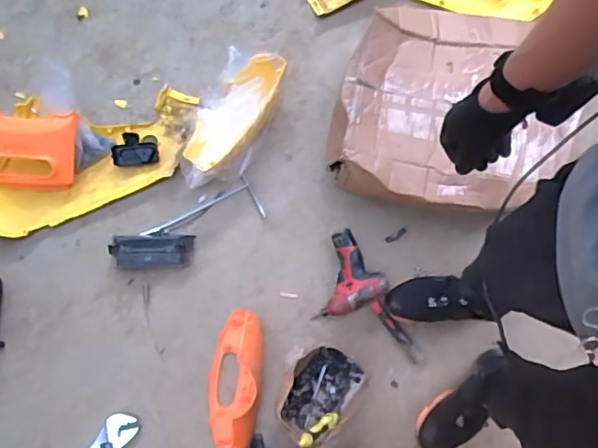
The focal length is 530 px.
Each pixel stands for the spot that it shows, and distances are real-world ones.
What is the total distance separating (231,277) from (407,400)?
1.602 feet

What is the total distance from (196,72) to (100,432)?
34.65 inches

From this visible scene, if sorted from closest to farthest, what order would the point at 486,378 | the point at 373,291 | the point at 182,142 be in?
the point at 486,378 < the point at 373,291 < the point at 182,142

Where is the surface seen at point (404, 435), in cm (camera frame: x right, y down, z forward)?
(23.8, 47.7, 118.5)

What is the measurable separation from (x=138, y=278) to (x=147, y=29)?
657mm

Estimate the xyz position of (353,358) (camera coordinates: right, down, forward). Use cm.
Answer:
(12.3, 30.5, 119.3)

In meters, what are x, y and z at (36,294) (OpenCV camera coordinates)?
(-0.625, 0.167, 1.251)

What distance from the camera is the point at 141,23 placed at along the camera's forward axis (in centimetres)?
139.3

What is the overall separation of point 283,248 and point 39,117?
2.192ft

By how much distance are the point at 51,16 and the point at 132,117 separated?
0.369m

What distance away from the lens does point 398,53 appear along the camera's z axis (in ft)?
3.624

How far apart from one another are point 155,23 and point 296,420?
106.7 centimetres

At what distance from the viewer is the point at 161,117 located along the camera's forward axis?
1.323 metres

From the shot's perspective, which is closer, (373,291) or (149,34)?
(373,291)

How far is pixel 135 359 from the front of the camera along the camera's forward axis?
1.204 metres

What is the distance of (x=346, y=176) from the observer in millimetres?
1194

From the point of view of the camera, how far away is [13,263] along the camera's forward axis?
1.252 metres

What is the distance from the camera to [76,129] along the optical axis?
123.7 cm

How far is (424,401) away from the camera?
1.164 metres

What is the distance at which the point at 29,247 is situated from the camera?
1259 millimetres

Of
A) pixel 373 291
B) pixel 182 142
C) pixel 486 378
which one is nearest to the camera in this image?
pixel 486 378

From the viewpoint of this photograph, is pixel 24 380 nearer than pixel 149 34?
Yes

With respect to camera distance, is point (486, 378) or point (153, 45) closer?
point (486, 378)
